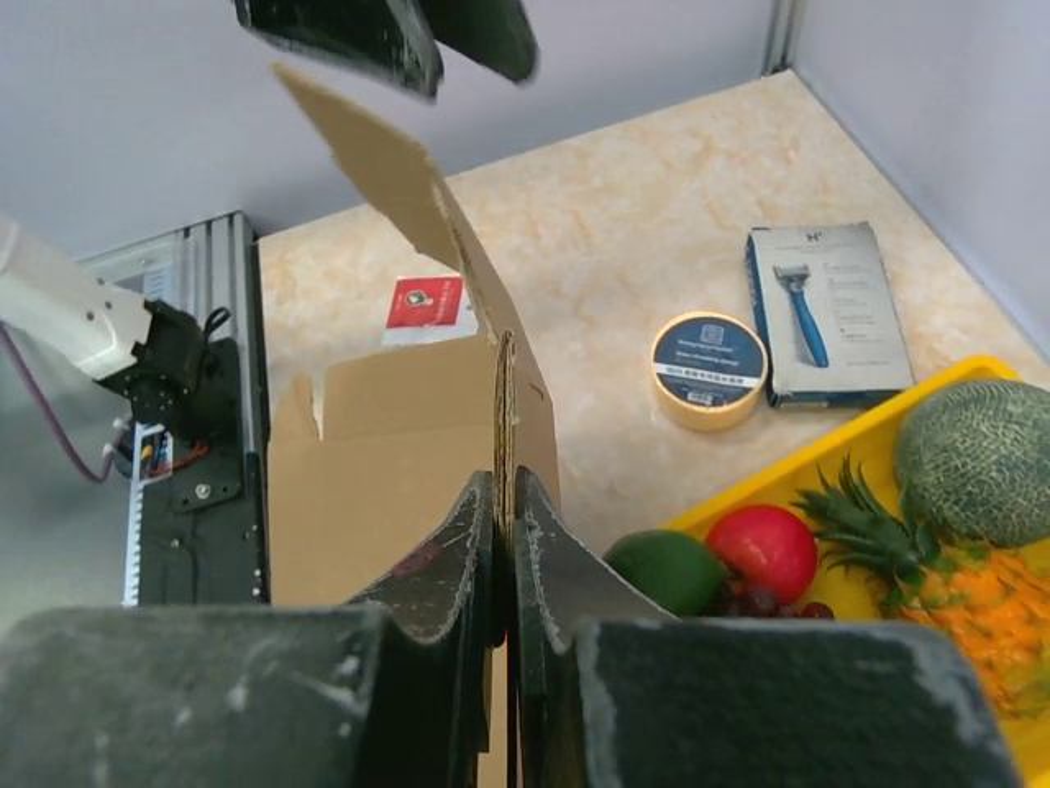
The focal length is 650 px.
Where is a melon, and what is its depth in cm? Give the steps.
Location: (972, 450)
Opposite edges: (971, 381), (971, 537)
Size in pixels = 537 - 381 = 156 px
True size: about 10.8 cm
Depth = focal length * true size / size in pixels = 650 * 10.8 / 156 = 45.0 cm
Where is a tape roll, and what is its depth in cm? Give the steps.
Location: (709, 361)
Opposite edges: (708, 312), (708, 430)
Size in pixels = 430 - 312 = 118 px
True size: about 11.1 cm
Depth = focal length * true size / size in pixels = 650 * 11.1 / 118 = 61.1 cm
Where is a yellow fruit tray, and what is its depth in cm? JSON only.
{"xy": [865, 439], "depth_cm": 49.6}
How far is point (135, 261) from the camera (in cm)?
80.5
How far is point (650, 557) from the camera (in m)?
0.42
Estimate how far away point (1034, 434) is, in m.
0.41
